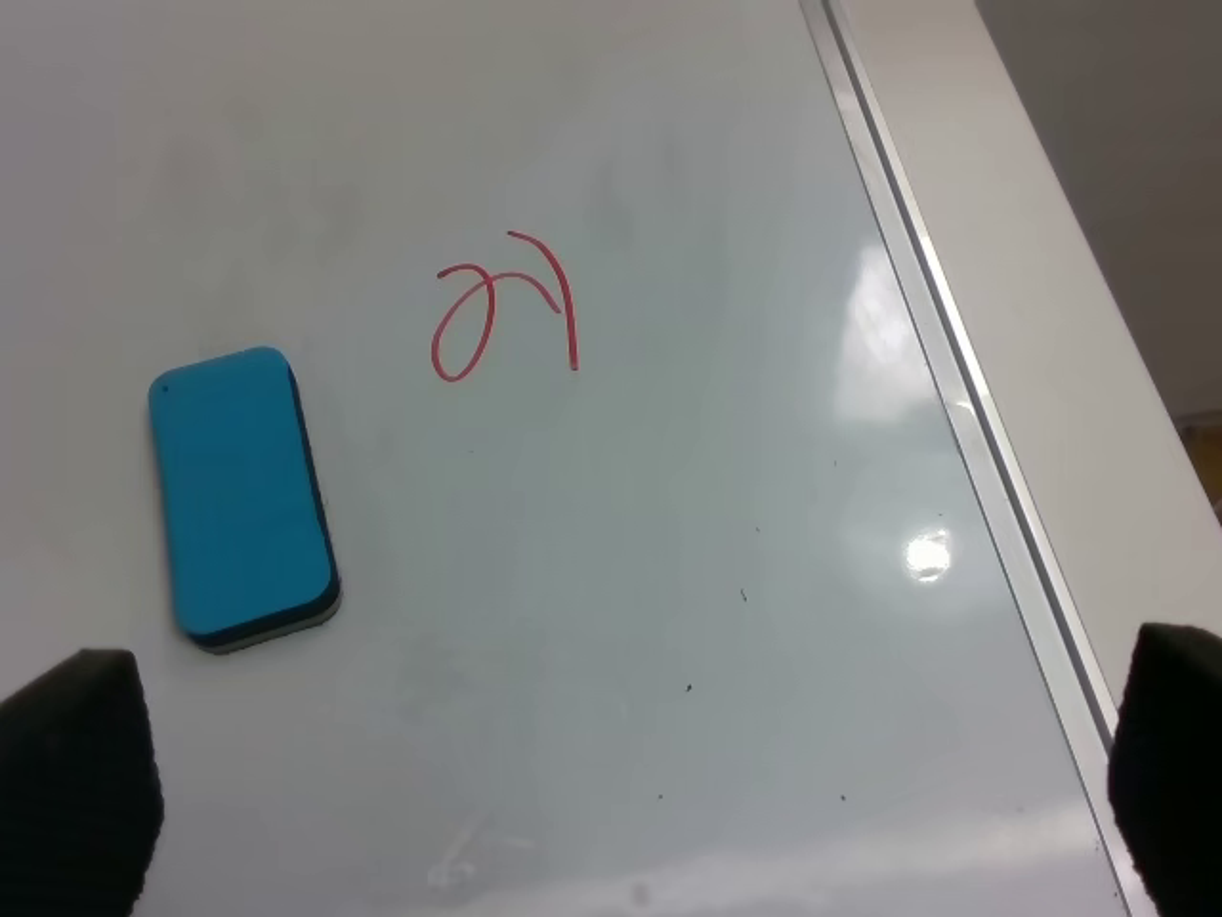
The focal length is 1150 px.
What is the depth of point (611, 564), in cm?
39.0
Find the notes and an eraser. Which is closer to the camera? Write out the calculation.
Notes: pixel (505, 308), depth ≈ 45.8 cm
Eraser: pixel (243, 491), depth ≈ 39.8 cm
Depths: 39.8 < 45.8
Closer to the camera: eraser
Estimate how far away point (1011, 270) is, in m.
0.457
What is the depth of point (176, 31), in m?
0.571
